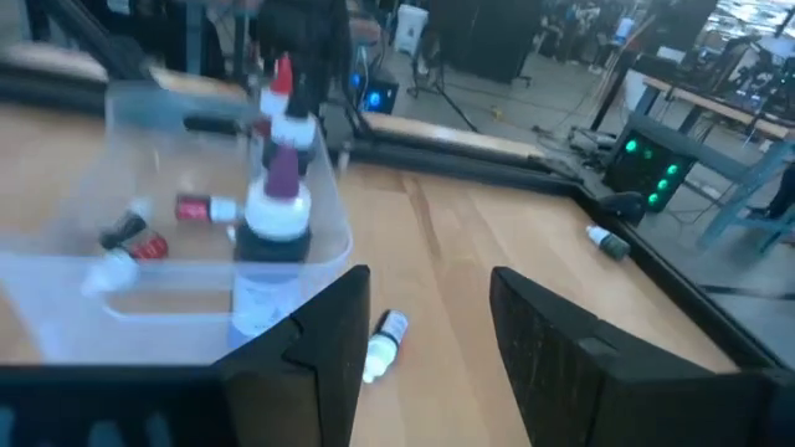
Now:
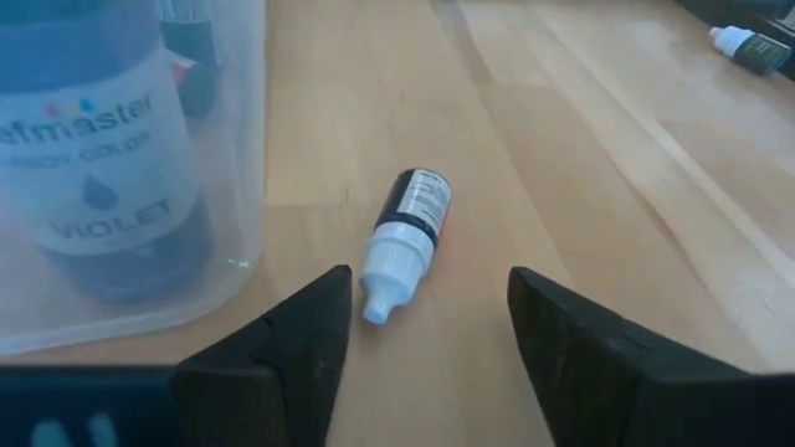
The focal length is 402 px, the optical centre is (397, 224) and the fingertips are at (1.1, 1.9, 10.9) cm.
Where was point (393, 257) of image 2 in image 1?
[376, 353]
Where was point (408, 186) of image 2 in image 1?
[387, 318]
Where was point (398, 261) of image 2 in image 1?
[378, 355]
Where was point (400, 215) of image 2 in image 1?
[382, 332]
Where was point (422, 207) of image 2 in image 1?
[393, 329]
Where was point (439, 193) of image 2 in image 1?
[401, 323]
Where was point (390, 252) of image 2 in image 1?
[376, 350]
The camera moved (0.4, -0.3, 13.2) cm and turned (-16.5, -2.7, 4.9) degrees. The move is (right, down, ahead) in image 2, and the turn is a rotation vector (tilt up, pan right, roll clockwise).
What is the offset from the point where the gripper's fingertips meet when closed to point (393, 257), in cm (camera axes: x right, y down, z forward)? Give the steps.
In image 1: (376, 353)
Lens distortion: small
Without the rotation = (376, 353) rotated by (16.5, 2.7, -4.9) degrees = (401, 234)
Shift in y = 234 - 257 = -23 px
Pixels from centre = 234 - 224 = 10 px
Depth = (focal length * move down - pixels from centre * move ahead) / shift = (402 * (-0.3) - 10 * 13.2) / (-23) = (-120.6 - 132) / (-23) = -252.6 / (-23) = 11.0 cm
Right of the camera = (x - centre x) * depth / focal length = (393 - 397) * 11.0 / 402 = -0.1 cm
Down from the camera = (y - centre y) * depth / focal length = (257 - 224) * 11.0 / 402 = 0.9 cm
From the fingertips = (right, down, depth) - fingertips = (-0.1, 0.9, 11.0) - (1.1, 1.9, 10.9) = (-1.2, -1.0, 0.1) cm
Is that point where the fingertips would close? yes
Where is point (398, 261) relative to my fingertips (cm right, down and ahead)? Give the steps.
In image 1: (378, 355)
Lens distortion: small
Without the rotation = (378, 355) rotated by (16.5, 2.7, -4.9) degrees = (403, 235)
Shift in y = 235 - 261 = -26 px
Pixels from centre = 235 - 224 = 11 px
Depth = (focal length * move down - pixels from centre * move ahead) / shift = (402 * (-0.3) - 11 * 13.2) / (-26) = (-120.6 - 145.2) / (-26) = -265.8 / (-26) = 10.2 cm
Right of the camera = (x - centre x) * depth / focal length = (398 - 397) * 10.2 / 402 = 0.0 cm
Down from the camera = (y - centre y) * depth / focal length = (261 - 224) * 10.2 / 402 = 0.9 cm
From the fingertips = (right, down, depth) - fingertips = (0.0, 0.9, 10.2) - (1.1, 1.9, 10.9) = (-1.1, -1.0, -0.7) cm
Is that point where the fingertips would close? maybe
